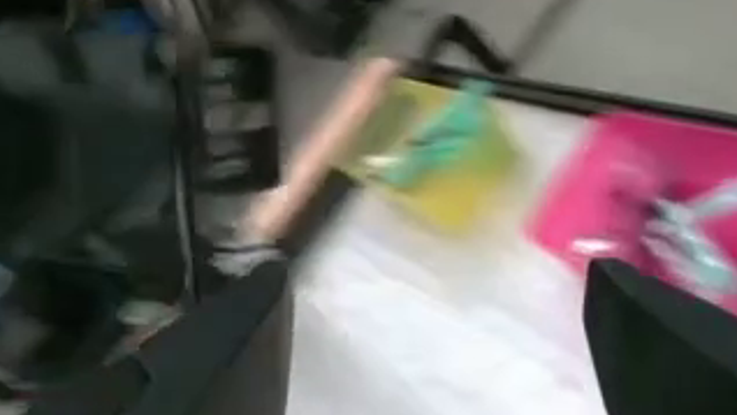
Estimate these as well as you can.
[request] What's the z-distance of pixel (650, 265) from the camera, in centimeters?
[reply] 56.4 cm
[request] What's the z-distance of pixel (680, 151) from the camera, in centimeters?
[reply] 57.4 cm
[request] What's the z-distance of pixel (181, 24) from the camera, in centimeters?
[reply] 24.4 cm
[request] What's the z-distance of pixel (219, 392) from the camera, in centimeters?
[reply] 7.1 cm
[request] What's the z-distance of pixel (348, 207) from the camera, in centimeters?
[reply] 89.0 cm
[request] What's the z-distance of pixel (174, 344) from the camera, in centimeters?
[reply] 7.8 cm
